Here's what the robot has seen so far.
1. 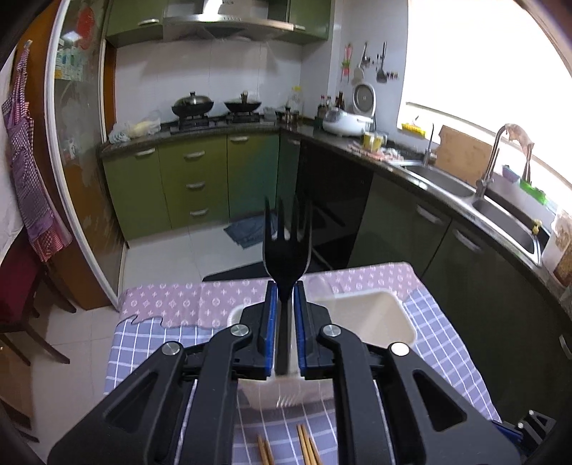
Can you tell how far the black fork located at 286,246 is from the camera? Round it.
11cm
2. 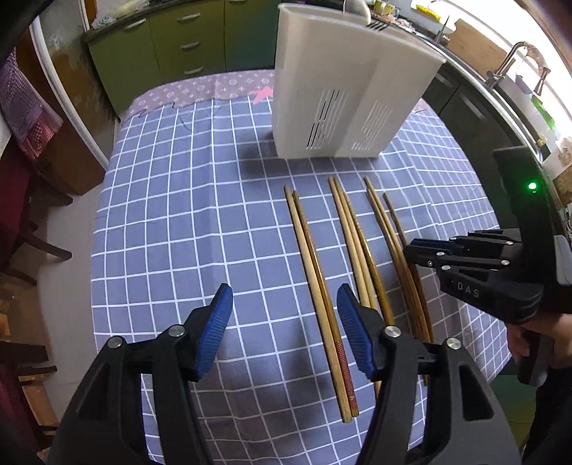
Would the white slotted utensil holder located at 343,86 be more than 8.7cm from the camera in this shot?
yep
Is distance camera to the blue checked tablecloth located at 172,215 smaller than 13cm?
nope
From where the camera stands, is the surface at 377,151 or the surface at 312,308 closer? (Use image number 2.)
the surface at 312,308
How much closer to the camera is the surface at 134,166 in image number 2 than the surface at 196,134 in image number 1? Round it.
103cm
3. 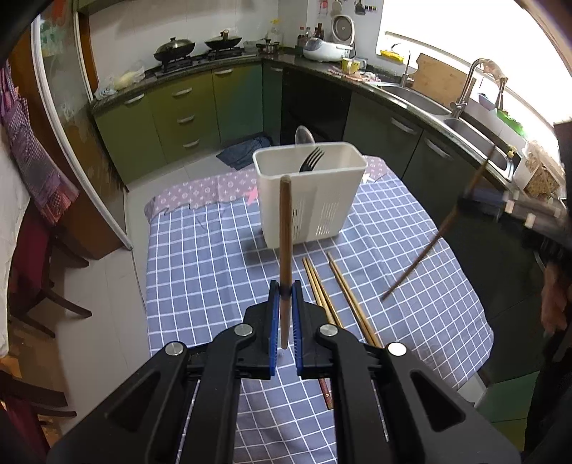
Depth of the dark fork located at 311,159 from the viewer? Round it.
28cm
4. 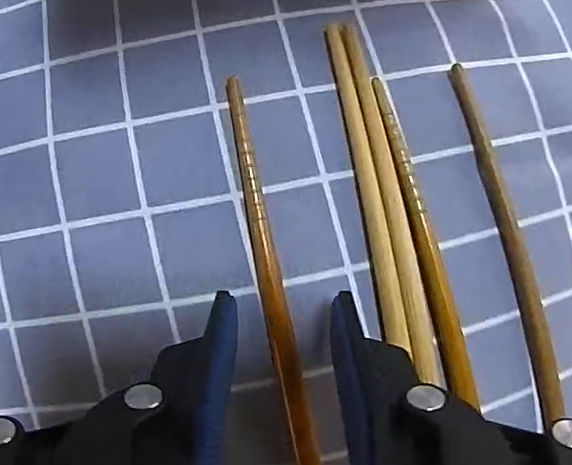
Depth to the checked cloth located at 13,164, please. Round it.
14cm
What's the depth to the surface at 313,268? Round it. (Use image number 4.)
14cm
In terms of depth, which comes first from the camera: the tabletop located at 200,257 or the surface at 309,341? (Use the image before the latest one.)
the surface at 309,341
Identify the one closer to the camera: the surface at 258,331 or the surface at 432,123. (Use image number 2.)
the surface at 258,331
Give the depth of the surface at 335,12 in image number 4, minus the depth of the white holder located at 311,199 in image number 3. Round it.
-14cm
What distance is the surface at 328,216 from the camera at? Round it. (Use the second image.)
22cm
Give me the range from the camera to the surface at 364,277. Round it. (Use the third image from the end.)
19cm
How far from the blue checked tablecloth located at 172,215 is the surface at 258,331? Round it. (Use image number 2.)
14cm
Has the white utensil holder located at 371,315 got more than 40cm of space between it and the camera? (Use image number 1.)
nope
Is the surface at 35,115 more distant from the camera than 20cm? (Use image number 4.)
nope
